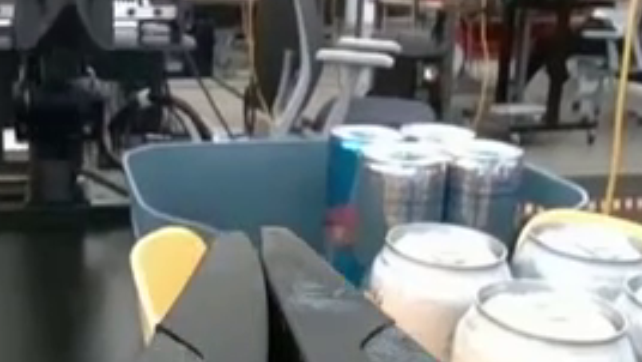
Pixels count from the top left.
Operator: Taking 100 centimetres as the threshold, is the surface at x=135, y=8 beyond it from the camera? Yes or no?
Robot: no
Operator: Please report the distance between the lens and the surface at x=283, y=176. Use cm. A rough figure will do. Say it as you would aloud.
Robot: sixty-two centimetres
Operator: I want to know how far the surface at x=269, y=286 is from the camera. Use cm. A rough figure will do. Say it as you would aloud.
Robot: nine centimetres
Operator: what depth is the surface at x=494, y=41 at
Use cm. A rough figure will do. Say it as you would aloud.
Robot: five hundred sixty-two centimetres
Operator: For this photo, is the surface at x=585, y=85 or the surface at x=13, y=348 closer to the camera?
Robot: the surface at x=13, y=348
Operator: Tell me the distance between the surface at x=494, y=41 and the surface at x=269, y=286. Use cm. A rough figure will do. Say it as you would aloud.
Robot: five hundred seventy-four centimetres
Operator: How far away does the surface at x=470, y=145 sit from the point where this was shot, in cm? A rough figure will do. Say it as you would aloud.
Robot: fifty-five centimetres
